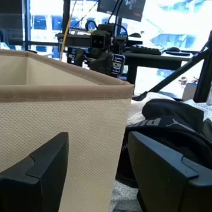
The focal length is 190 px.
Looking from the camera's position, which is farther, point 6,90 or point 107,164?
point 107,164

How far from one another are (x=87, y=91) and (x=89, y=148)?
1.76 inches

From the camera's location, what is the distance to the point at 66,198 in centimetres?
14.5

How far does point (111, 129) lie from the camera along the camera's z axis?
0.492 ft

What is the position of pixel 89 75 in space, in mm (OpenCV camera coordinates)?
(-17, -31, 189)

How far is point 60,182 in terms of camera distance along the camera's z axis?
0.268ft

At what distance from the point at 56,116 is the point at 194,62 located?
72.2cm

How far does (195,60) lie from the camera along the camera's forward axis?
0.724 meters

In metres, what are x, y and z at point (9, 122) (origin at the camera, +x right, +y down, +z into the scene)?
(-0.059, 0.010, 0.108)

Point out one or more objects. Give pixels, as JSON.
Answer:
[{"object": "black garment", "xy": [193, 132]}]

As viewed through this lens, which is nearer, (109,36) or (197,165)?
(197,165)

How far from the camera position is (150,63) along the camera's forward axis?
3.841 feet

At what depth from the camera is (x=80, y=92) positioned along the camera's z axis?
128 millimetres

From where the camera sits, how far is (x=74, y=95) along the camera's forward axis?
0.416 ft

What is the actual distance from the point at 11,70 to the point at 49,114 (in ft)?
0.813

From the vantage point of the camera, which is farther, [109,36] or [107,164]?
[109,36]

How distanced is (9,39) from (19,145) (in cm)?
343.6

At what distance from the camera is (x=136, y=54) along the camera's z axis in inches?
46.02
